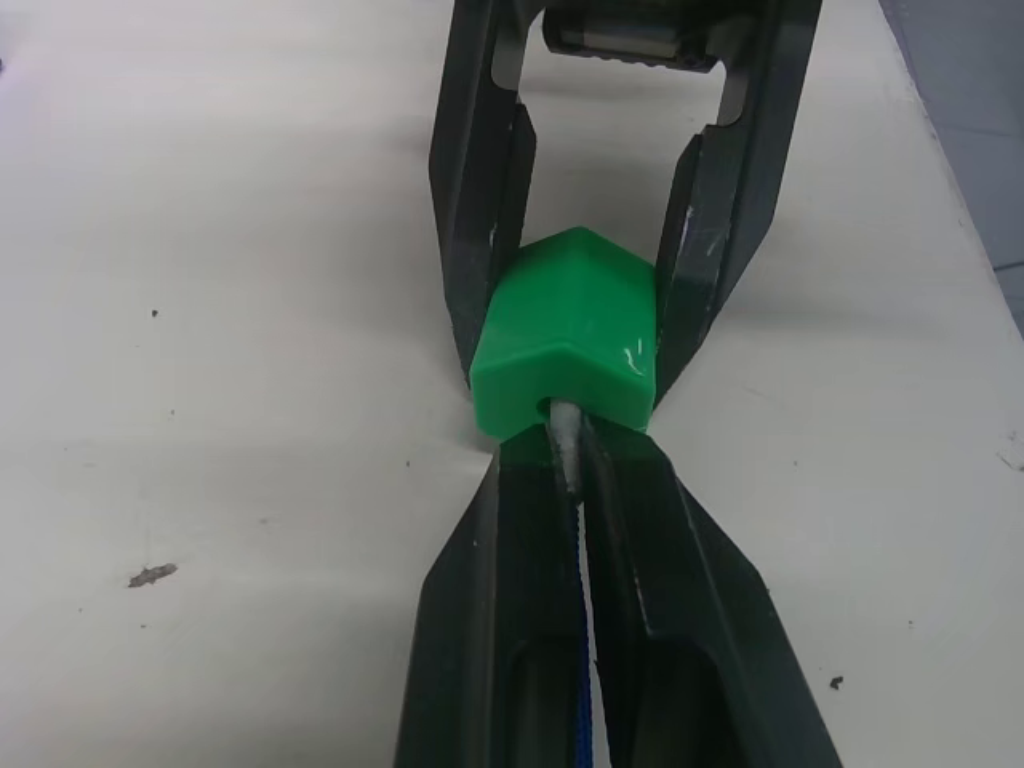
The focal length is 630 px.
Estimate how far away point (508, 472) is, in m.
0.080
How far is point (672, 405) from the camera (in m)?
0.120
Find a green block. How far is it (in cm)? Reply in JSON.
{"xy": [567, 335], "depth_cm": 9.3}
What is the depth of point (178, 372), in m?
0.124
